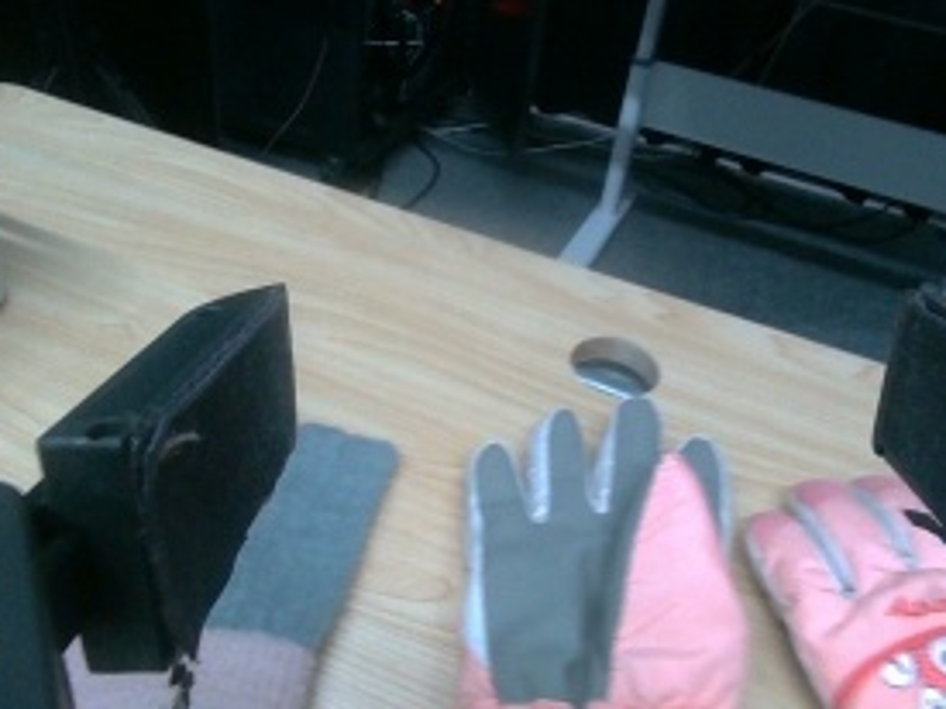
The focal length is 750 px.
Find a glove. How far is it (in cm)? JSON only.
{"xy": [607, 628], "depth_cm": 24.4}
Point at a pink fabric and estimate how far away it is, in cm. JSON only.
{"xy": [682, 638], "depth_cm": 23.9}
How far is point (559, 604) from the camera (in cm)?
25.1
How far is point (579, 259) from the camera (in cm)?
159.7
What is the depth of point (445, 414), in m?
0.37
